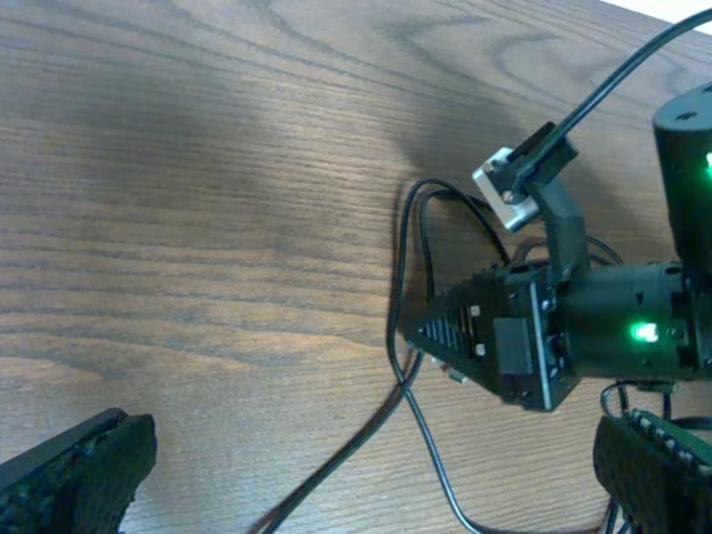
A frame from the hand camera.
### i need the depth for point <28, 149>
264 millimetres

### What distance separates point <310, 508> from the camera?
268 millimetres

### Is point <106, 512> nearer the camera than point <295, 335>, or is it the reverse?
point <106, 512>

